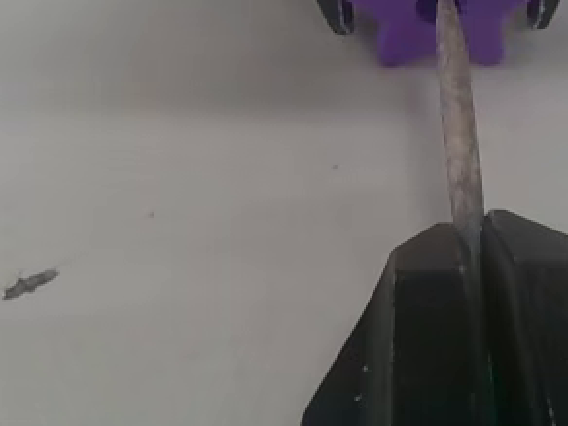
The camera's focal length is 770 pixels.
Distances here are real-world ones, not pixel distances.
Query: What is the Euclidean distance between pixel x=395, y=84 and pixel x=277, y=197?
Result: Close to 2.8 centimeters.
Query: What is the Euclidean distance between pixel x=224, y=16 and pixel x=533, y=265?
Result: Close to 8.1 centimeters.
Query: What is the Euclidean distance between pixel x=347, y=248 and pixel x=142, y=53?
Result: Close to 5.2 centimeters.
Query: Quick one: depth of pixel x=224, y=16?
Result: About 13.6 centimeters from the camera.
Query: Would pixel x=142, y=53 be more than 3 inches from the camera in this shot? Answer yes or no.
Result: Yes
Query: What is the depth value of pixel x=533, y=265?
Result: Pixel x=533, y=265 sits about 7.5 centimeters away.
